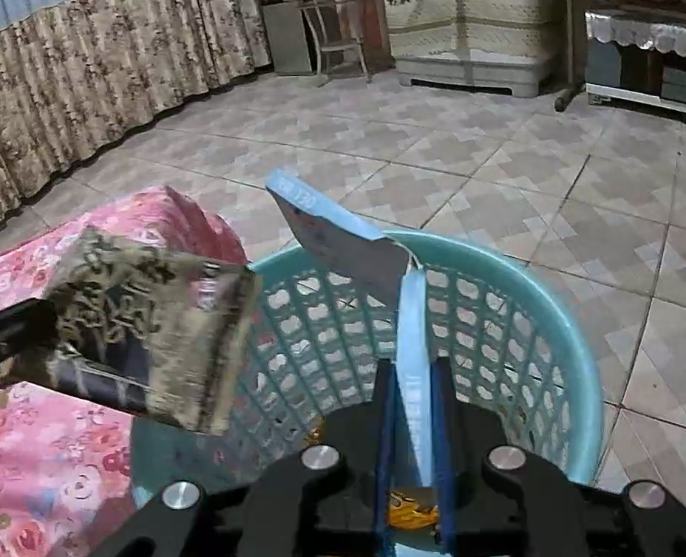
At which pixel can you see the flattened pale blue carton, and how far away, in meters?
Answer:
[350, 246], 0.16 meters
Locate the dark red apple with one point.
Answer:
This image doesn't seem to have a dark red apple in it.
